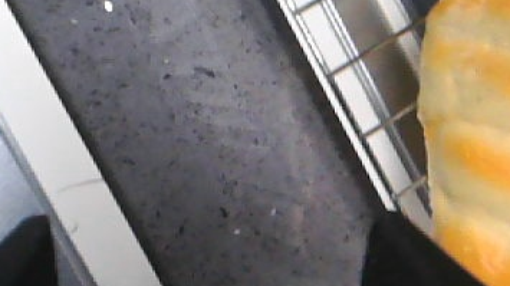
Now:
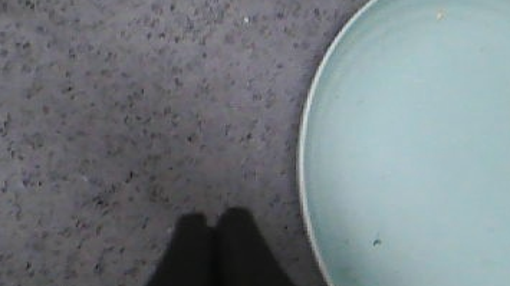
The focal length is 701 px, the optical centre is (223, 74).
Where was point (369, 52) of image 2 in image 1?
out of view
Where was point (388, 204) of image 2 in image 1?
out of view
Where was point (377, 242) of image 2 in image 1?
out of view
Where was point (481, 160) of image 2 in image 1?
out of view
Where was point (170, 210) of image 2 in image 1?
out of view
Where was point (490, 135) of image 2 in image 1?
out of view
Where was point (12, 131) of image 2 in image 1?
out of view
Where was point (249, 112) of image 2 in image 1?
out of view
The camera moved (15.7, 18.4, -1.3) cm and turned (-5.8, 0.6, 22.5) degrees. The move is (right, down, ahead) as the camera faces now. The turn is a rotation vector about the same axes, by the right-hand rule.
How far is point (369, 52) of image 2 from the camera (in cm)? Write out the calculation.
Same point in image 1: out of view, so can't triangulate
Depth ≈ 33.9 cm
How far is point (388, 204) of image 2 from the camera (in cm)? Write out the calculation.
Same point in image 1: out of view, so can't triangulate
Depth ≈ 33.1 cm
